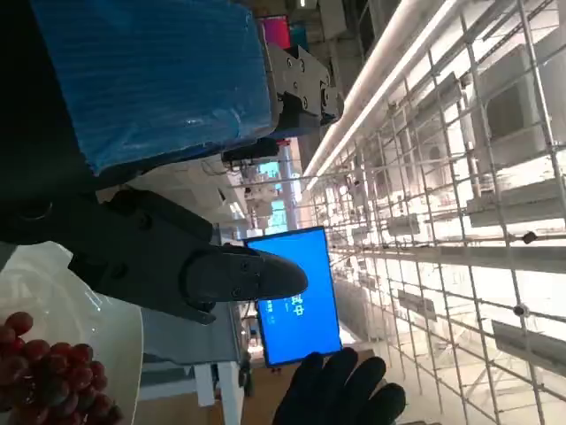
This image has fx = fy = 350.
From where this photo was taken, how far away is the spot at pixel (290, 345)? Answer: roughly 140.8cm
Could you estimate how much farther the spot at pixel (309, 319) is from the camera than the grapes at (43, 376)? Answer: roughly 116.6cm
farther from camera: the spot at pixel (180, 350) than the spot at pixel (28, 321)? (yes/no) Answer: yes
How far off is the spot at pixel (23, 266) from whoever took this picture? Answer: roughly 29.8cm
